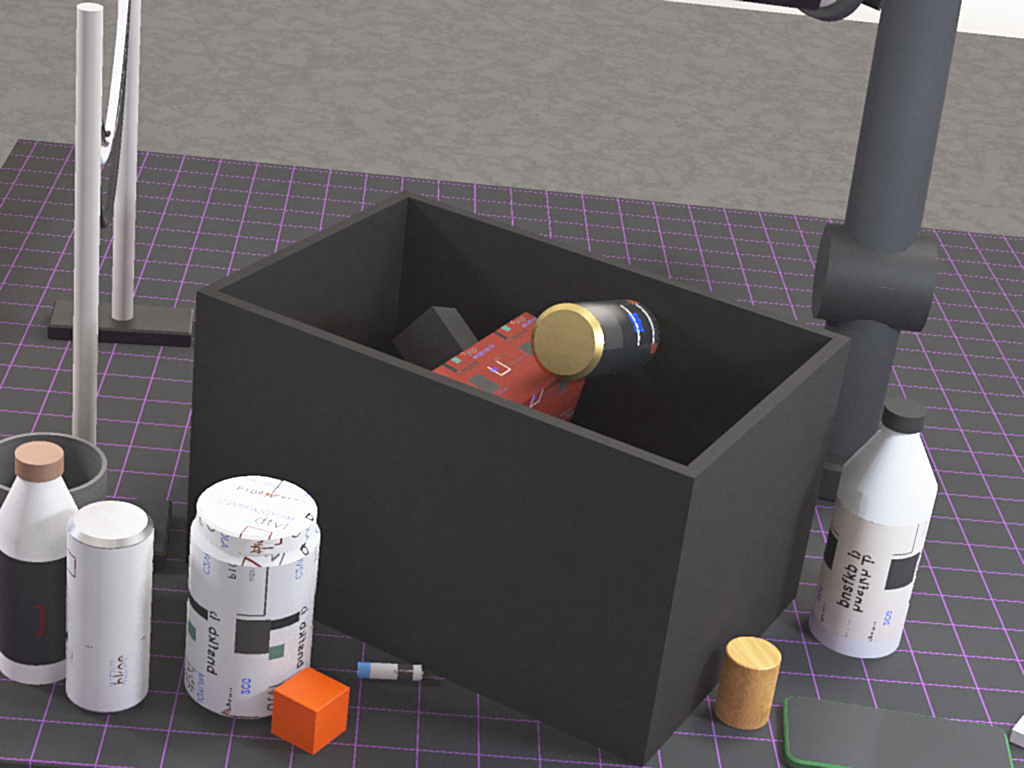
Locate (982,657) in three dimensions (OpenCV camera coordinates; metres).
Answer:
(0.347, 0.202, 1.436)

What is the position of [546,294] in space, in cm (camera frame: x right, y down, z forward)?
(2.6, -6.8, 148.9)

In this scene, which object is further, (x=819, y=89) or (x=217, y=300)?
(x=819, y=89)

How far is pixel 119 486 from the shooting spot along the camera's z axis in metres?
1.513

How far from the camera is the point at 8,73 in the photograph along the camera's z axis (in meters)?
4.588

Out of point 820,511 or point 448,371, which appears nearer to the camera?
point 448,371

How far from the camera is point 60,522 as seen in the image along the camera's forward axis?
4.058 feet

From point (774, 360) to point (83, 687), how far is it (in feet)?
1.755

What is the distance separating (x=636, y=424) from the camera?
1.489 meters

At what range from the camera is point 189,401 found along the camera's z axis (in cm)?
164.7

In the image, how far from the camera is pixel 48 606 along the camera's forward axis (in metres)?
1.256

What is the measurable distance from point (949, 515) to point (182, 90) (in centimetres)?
331.0

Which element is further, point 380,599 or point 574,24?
point 574,24

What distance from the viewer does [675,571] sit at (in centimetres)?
120.6

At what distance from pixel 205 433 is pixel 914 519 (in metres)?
0.503

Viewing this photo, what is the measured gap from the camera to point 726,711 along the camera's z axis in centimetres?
132.3

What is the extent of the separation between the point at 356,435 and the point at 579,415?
0.263 metres
